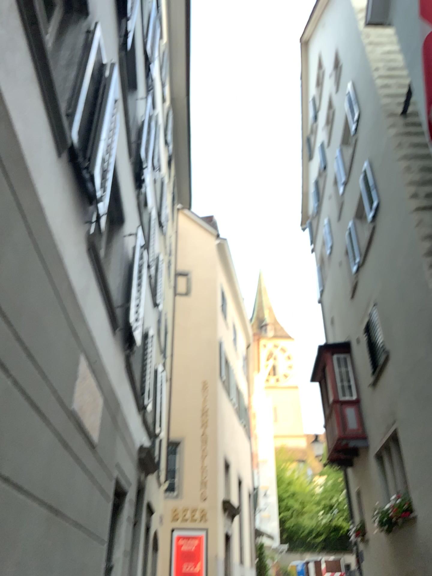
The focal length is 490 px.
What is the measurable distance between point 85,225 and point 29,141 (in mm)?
1296

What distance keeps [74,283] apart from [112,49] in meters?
2.50

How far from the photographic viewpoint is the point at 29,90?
2.38 m

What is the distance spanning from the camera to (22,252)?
2297mm

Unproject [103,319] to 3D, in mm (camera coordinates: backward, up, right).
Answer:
(-4398, -298, -1026)

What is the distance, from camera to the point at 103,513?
440 centimetres

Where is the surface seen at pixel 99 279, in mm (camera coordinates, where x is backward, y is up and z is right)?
(-4195, 65, -1017)

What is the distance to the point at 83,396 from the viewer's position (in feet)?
12.2

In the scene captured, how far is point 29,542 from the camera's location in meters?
2.47

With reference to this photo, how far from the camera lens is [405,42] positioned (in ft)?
11.3

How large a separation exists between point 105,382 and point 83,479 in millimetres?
918

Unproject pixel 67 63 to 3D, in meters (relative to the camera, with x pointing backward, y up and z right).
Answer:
(-3.27, 1.50, -1.00)

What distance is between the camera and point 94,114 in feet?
11.8

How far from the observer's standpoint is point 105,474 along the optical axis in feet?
14.6

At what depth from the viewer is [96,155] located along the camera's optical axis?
12.1 feet
